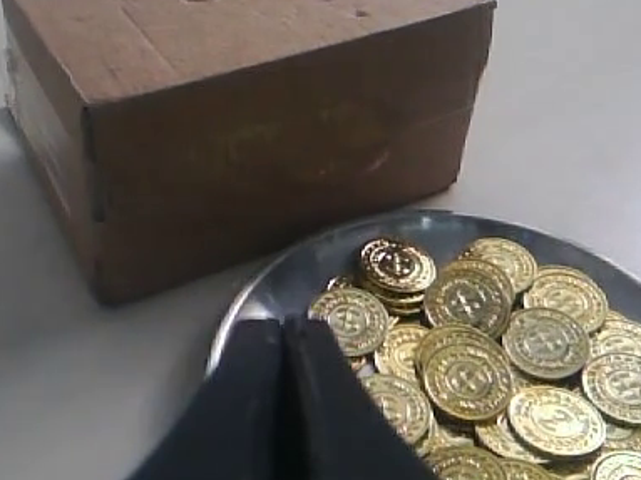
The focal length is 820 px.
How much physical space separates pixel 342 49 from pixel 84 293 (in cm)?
15.8

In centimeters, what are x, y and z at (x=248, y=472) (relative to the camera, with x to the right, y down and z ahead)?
(-0.7, 2.1, 7.9)

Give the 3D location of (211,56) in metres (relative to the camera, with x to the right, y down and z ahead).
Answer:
(-0.044, -0.074, 0.323)

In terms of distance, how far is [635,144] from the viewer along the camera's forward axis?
472mm

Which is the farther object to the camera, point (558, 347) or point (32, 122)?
point (32, 122)

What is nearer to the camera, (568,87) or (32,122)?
(32,122)

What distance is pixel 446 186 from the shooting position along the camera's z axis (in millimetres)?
435

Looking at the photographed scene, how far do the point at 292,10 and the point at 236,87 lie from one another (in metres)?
0.056

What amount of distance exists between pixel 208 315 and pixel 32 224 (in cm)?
10.8

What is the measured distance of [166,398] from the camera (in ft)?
1.080

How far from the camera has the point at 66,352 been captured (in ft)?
1.130

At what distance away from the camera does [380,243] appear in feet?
1.270

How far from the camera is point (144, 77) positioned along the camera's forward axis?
307mm

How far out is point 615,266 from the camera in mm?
375

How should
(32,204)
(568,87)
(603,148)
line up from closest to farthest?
(32,204)
(603,148)
(568,87)

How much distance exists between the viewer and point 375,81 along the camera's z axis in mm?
361

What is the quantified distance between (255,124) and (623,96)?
0.276 metres

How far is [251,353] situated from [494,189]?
1.148 ft

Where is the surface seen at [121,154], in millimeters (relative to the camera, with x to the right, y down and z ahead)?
(-76, -32, 310)

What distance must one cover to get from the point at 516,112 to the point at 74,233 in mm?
270

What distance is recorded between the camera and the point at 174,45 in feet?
1.074

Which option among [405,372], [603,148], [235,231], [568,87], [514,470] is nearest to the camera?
[514,470]
